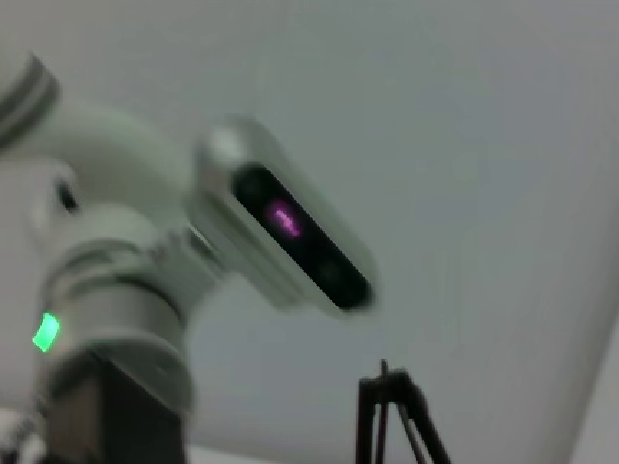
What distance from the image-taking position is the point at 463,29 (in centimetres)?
67.5

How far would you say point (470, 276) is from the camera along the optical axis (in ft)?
2.430

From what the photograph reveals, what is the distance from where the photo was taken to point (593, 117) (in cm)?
70.8

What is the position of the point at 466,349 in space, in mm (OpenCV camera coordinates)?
(136, 103, 759)

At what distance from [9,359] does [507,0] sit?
1.579ft

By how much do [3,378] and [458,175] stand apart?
40.1 cm

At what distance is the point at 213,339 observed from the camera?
724 millimetres

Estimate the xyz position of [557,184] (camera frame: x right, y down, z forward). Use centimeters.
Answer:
(20.6, -3.9, 72.4)

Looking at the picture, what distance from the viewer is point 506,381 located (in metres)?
0.773

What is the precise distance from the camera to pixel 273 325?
0.731 meters

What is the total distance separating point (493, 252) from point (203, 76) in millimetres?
282

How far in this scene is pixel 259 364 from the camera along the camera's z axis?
28.97 inches

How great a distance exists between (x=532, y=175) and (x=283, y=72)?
222 mm

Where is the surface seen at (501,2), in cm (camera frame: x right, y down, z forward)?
(14.7, -17.6, 67.1)

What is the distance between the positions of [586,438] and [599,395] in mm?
38

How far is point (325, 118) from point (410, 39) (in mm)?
89

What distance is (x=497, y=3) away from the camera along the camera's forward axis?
671 mm

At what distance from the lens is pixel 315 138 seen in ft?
2.249
